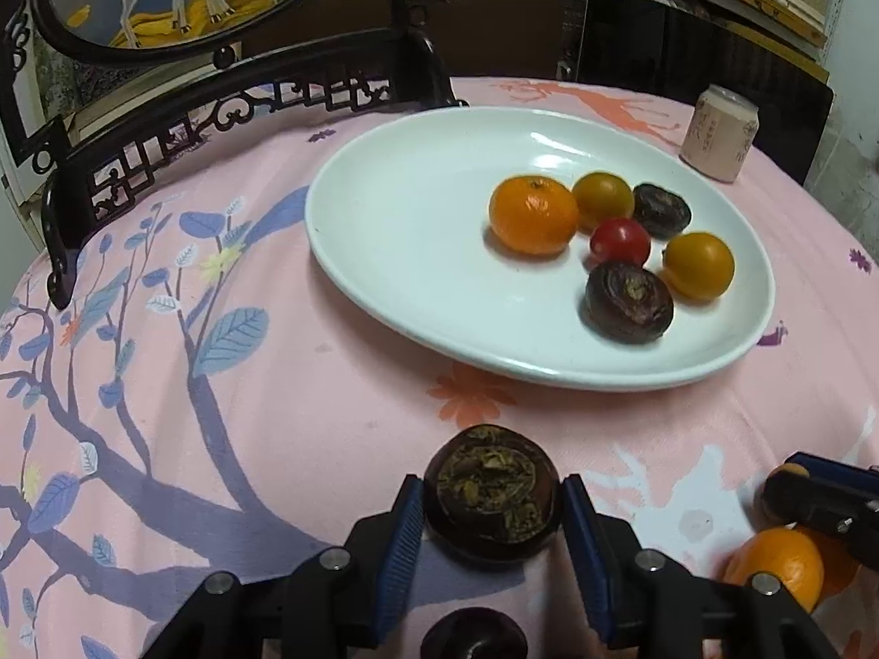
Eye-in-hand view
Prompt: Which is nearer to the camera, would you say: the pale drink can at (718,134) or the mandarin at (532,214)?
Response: the mandarin

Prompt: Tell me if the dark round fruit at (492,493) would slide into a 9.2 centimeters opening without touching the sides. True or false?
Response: true

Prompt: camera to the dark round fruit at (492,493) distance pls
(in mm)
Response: about 107 millimeters

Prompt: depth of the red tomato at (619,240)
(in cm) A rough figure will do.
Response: about 18 centimeters

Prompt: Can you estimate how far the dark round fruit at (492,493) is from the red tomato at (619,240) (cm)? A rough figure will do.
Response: about 13 centimeters

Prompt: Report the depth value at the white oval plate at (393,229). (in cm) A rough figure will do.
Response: about 20 centimeters

